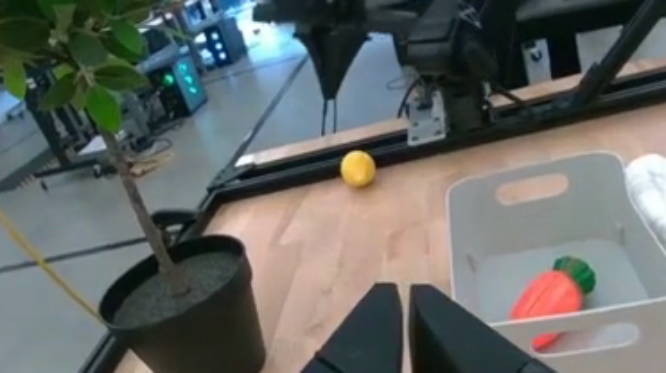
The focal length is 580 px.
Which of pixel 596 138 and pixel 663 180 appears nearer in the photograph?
pixel 663 180

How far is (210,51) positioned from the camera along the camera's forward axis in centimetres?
544.7

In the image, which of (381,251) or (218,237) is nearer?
(218,237)

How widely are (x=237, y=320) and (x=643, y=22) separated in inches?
22.31

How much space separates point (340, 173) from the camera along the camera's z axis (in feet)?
2.597

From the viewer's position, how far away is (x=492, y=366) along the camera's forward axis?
71 millimetres

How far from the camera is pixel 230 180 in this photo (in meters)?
0.853

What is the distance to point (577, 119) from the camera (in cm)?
71.6

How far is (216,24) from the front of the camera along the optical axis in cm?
535.4

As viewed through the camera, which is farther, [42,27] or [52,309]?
[52,309]

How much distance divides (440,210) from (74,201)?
147.67 inches

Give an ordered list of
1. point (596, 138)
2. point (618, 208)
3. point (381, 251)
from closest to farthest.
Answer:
point (618, 208) < point (381, 251) < point (596, 138)

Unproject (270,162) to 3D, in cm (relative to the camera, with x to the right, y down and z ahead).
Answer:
(-9.3, -3.5, 87.5)

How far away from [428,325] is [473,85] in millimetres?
675

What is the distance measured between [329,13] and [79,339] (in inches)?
85.16

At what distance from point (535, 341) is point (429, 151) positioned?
0.437m

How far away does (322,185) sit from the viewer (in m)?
0.784

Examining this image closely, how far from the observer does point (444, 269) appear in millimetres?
526

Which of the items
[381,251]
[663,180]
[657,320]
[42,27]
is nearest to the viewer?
[657,320]

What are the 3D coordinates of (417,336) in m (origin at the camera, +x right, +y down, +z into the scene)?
(0.014, 0.024, 0.093)

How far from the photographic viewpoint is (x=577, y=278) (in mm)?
411

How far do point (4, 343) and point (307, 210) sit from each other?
2.320 meters

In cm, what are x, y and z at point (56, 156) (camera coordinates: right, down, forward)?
(-210.3, -22.2, 450.9)
